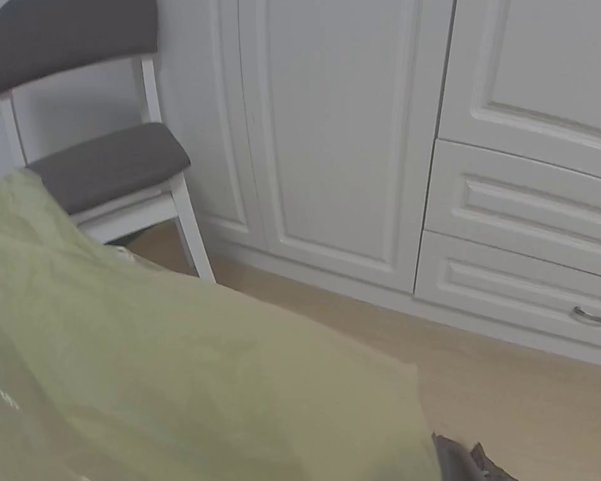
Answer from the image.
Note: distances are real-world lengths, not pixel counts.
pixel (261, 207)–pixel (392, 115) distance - 40 centimetres
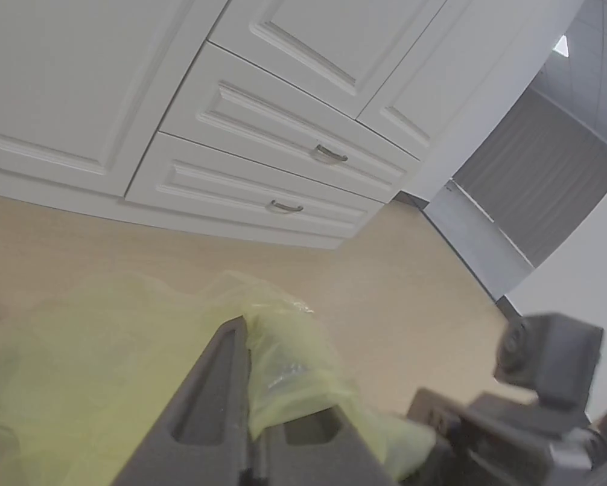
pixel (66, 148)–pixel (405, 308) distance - 122 centimetres
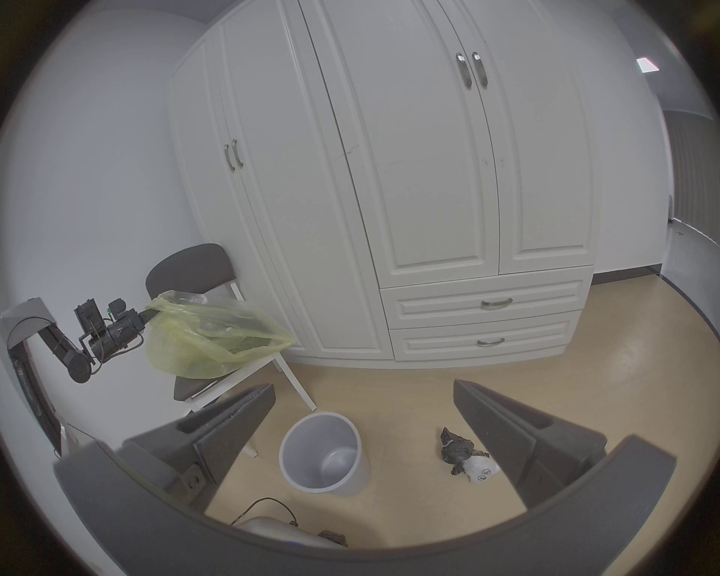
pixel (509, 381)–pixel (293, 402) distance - 97 centimetres
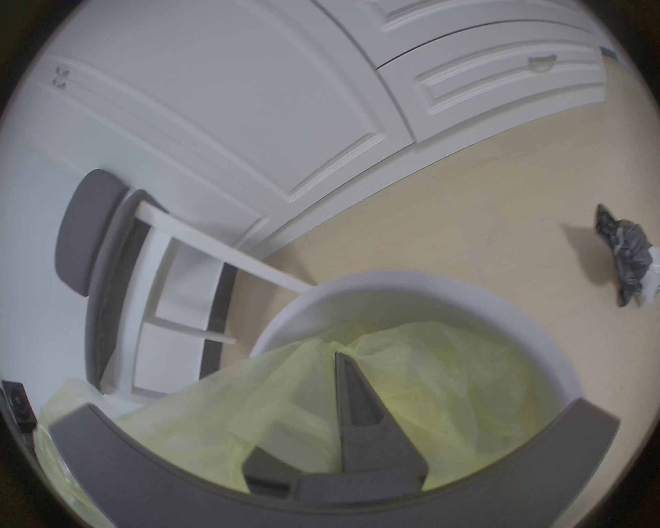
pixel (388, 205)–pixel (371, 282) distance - 39 centimetres
